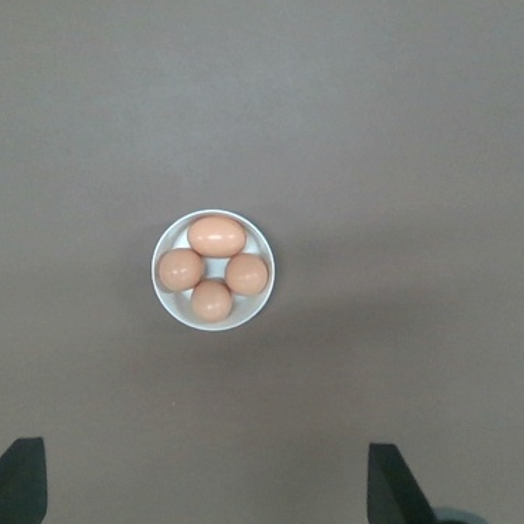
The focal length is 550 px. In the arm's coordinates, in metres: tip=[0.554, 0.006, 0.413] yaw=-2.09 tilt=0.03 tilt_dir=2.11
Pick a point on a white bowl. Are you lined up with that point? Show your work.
White bowl: at (211, 268)
Where the gripper would land: (238, 265)
Offset right in the image ≈ -0.028 m
Offset up in the image ≈ -0.006 m
Image right, in the arm's axes = (cos(yaw), sin(yaw)) = (cos(-2.09), sin(-2.09)) = (-0.496, -0.868)
Image up, in the arm's axes = (-sin(yaw), cos(yaw)) = (0.868, -0.496)
Move = offset right · image right + offset up · image up = -0.028 · (-0.496, -0.868) + (-0.006) · (0.868, -0.496) = (0.009, 0.027) m
New position = tip + move = (0.554, 0.006) + (0.009, 0.027) = (0.563, 0.033) m
Length of the move = √(0.009² + 0.027²) = 0.028 m
Lined up (within 0.02 m)? 0.028 ≥ 0.02, so no
